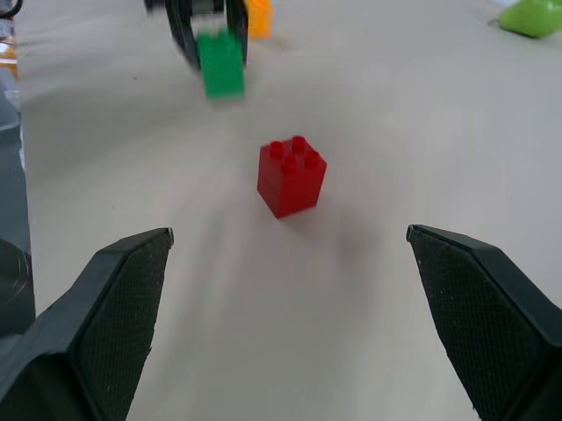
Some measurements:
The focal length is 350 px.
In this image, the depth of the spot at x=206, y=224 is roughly 8.4 inches.
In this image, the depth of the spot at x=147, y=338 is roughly 3.2 inches.
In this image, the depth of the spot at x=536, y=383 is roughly 2.3 inches.
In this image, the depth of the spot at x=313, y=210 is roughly 8.9 inches.
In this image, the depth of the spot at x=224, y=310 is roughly 6.9 inches.
